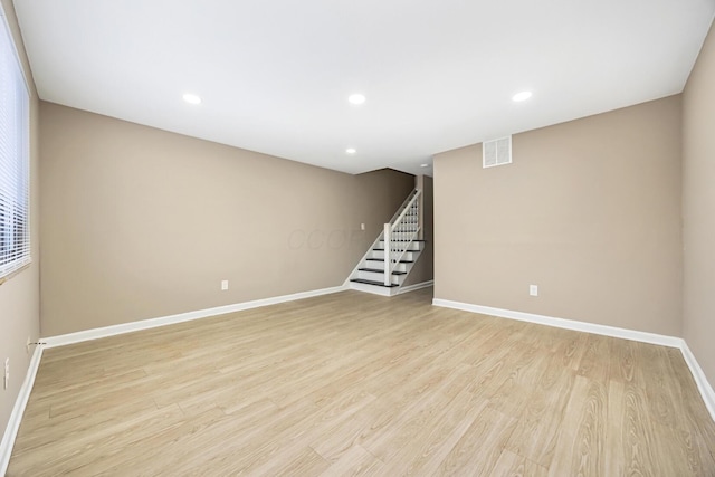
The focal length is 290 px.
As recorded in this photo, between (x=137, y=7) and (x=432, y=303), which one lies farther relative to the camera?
(x=432, y=303)

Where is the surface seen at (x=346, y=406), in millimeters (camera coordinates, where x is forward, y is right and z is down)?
(1792, -65, 1030)

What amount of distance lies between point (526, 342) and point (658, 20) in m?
2.55

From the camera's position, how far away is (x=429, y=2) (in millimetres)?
1592

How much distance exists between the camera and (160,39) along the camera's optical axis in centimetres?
188

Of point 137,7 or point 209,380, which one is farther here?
point 209,380

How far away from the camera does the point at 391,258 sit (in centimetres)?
552

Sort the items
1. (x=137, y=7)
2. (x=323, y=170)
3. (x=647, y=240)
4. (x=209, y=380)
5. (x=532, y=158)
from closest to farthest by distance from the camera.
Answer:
(x=137, y=7)
(x=209, y=380)
(x=647, y=240)
(x=532, y=158)
(x=323, y=170)

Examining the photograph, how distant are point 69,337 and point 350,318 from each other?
2.85m

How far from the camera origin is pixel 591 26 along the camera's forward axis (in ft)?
5.76

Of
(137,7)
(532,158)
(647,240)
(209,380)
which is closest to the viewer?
(137,7)

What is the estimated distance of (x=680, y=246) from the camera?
262 centimetres

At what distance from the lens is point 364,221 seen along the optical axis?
6039 millimetres

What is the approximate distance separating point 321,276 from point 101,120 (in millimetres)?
3550

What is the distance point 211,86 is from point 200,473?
2.63 meters

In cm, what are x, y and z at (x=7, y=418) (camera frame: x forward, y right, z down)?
(145, -174, 90)

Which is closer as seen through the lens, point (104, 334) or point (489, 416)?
point (489, 416)

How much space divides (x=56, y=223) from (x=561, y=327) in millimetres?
5287

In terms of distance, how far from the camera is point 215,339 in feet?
9.80

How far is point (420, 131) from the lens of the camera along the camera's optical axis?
3.47 meters

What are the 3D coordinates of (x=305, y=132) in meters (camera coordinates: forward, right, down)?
(3.48, -0.62, -1.27)

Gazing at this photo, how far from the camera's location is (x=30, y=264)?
221 centimetres

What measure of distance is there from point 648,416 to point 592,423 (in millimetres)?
376
